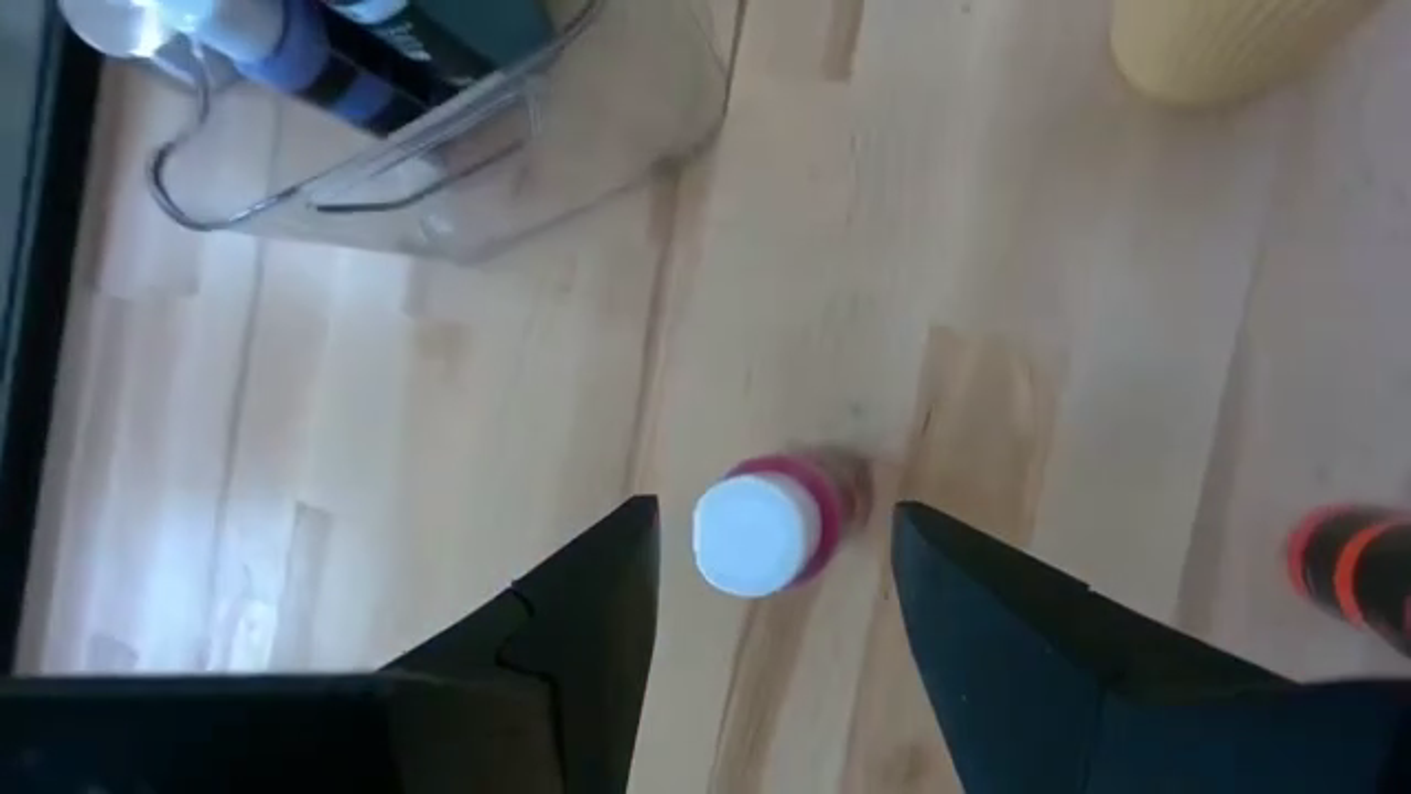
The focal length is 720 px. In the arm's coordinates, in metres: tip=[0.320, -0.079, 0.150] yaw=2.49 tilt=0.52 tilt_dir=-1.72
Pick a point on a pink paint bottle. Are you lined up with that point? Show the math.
Pink paint bottle: pixel (768, 530)
Spot straight below the gripper: (821, 511)
Offset right in the image ≈ -0.011 m
Offset up in the image ≈ -0.004 m
Image right, in the arm's axes = (cos(yaw), sin(yaw)) = (cos(2.49), sin(2.49)) = (-0.795, 0.606)
Image up, in the arm's axes = (-sin(yaw), cos(yaw)) = (-0.606, -0.795)
Move = offset right * image right + offset up * image up = -0.011 * (-0.795, 0.606) + (-0.004) * (-0.606, -0.795) = (0.011, -0.003) m
Target = tip + move = (0.320, -0.079) + (0.011, -0.003) = (0.331, -0.082) m
Distance to move = sqrt(0.011^2 + (-0.003)^2) = 0.011 m
Lined up (within 0.02 m)? 0.011 < 0.02, so yes
